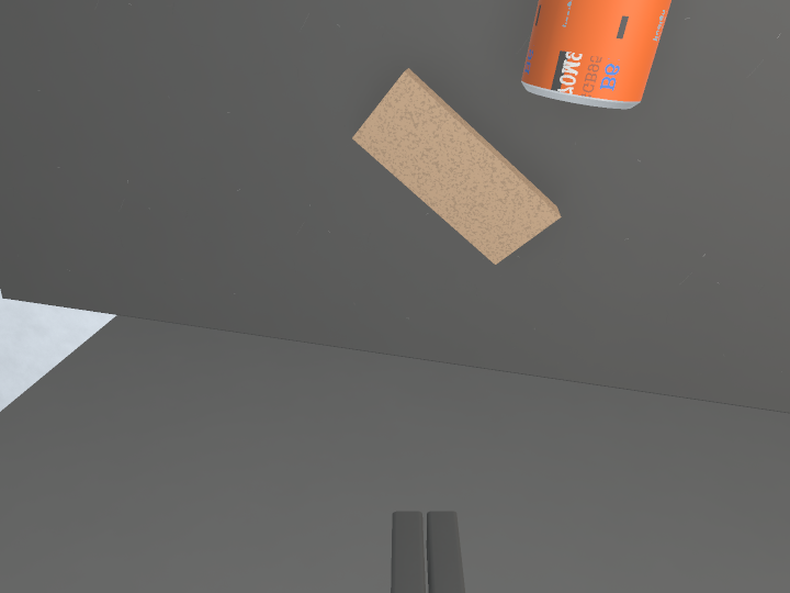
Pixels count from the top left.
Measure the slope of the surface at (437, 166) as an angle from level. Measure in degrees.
22

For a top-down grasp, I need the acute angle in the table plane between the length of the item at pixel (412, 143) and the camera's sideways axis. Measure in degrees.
40

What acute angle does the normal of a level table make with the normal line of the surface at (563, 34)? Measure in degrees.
37

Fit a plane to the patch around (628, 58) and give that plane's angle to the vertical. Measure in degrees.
64

